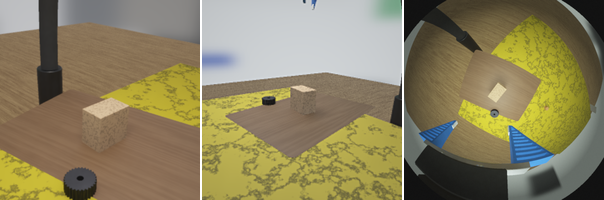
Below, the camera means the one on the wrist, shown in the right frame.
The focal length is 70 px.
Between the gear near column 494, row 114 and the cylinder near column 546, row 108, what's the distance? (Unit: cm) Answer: About 36.2 cm.
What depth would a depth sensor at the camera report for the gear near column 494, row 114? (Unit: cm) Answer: Around 45.1 cm.
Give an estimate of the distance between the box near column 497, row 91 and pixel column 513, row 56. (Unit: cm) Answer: Best guess: 22.7 cm.
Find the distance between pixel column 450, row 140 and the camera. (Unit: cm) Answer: Around 169.7 cm.
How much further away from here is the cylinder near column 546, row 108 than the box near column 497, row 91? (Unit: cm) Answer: 10.2 cm behind.
